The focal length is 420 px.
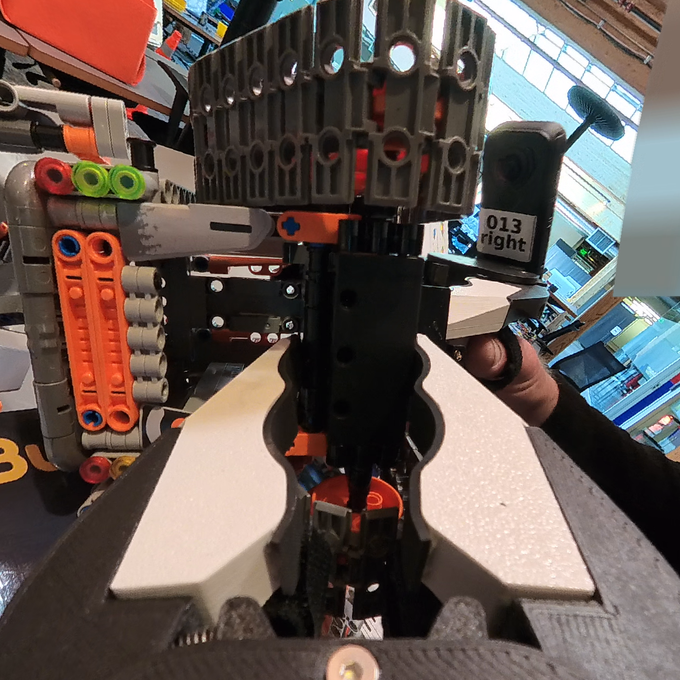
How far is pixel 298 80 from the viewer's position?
0.096 m

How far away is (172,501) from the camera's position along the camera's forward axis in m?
0.074

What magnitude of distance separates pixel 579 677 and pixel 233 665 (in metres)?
0.041

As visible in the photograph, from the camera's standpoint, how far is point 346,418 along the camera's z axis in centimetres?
11.5

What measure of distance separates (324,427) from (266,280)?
56 mm

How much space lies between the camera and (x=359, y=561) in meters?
0.113

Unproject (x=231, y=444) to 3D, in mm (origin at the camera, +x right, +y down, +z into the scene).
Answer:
(-23, 22, 87)

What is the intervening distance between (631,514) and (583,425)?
0.077 meters

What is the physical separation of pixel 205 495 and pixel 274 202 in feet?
0.229

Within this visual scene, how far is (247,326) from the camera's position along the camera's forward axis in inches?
5.67

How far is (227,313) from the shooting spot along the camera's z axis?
0.141m

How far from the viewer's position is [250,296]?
0.140m

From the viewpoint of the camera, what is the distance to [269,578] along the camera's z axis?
68 millimetres

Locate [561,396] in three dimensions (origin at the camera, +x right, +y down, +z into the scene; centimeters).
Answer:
(16.2, 4.3, 30.1)

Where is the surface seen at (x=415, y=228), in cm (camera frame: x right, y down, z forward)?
(1.9, -2.8, 11.0)

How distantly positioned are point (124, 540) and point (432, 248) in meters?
1.412

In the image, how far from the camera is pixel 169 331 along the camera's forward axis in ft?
0.475
